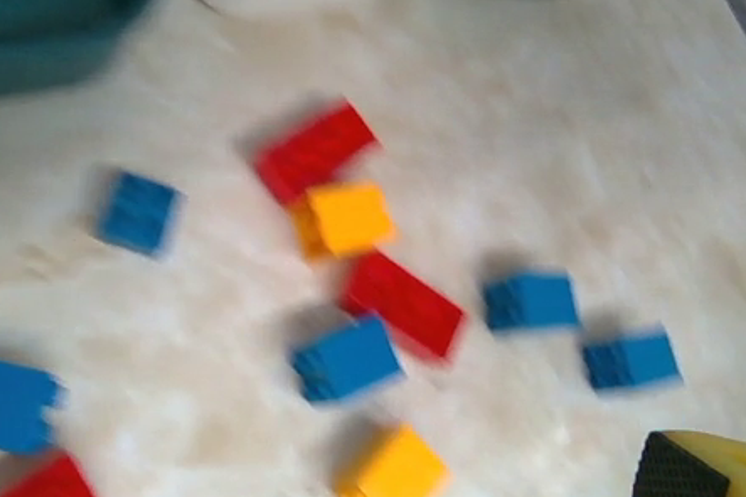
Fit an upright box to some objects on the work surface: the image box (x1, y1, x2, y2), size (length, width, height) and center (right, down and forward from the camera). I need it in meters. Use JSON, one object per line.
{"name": "blue toy brick", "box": [291, 317, 402, 403], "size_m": [0.044, 0.031, 0.032], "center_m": [-0.018, 0.057, 0.332]}
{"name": "yellow toy brick", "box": [290, 184, 396, 259], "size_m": [0.043, 0.036, 0.032], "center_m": [-0.019, -0.012, 0.351]}
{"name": "blue toy brick", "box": [483, 271, 579, 332], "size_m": [0.041, 0.031, 0.032], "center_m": [0.088, 0.032, 0.394]}
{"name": "blue toy brick", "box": [583, 330, 680, 391], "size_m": [0.044, 0.028, 0.032], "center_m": [0.151, 0.068, 0.416]}

